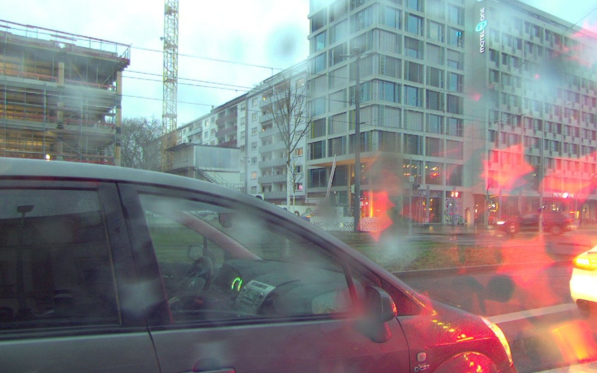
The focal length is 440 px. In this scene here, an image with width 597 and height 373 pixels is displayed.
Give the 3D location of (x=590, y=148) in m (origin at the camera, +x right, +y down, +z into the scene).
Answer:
(51.61, -6.33, 84.60)

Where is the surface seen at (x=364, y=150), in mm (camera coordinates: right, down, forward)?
(8180, -4418, 57454)

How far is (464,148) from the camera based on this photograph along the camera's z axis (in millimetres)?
67046

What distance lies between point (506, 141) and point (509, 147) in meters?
1.22

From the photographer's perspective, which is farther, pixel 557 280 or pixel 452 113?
pixel 452 113

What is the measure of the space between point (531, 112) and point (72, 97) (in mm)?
66404

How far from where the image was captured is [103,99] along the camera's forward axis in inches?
1732

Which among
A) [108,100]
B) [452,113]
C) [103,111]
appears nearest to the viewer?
[103,111]

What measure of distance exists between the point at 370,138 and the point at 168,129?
29.5m

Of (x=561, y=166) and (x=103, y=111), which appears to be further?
(x=561, y=166)

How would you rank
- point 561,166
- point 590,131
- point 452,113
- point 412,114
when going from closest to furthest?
point 412,114 < point 452,113 < point 561,166 < point 590,131

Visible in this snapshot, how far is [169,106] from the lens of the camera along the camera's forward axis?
64.7m

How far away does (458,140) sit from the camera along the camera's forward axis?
66.6 m

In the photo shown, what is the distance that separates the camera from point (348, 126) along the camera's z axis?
60.2m

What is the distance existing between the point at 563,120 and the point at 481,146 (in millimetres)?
22733

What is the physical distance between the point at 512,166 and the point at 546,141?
35.1 feet

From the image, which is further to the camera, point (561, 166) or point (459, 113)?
point (561, 166)

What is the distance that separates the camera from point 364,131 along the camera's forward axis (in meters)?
57.8

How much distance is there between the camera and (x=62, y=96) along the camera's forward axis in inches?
1550

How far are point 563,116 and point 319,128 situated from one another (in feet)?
142

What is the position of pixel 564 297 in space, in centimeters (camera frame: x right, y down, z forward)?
(338, 138, 599)

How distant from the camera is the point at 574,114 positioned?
81.3m

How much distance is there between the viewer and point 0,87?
38.7 metres
